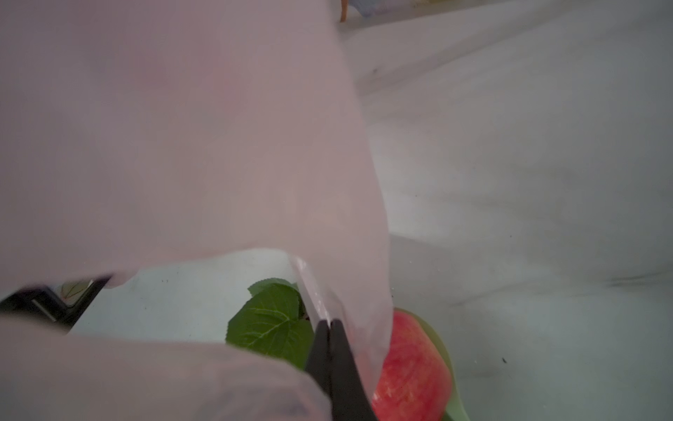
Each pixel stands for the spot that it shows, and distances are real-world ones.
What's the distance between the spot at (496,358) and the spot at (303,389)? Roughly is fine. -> My estimate is 8 in.
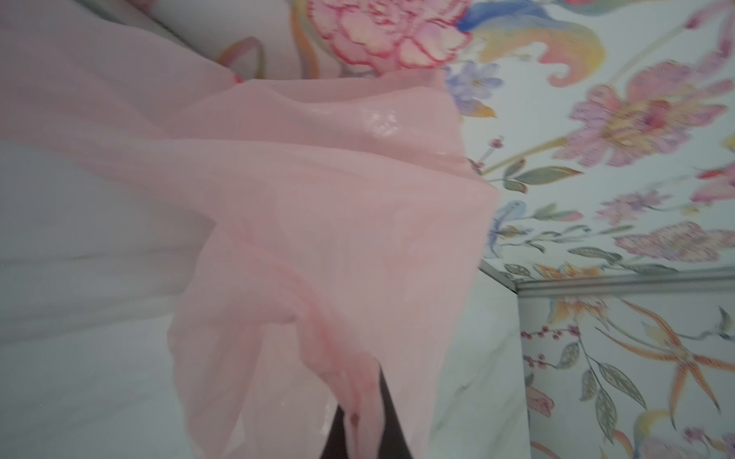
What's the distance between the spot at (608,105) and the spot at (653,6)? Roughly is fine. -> My estimate is 4 in.
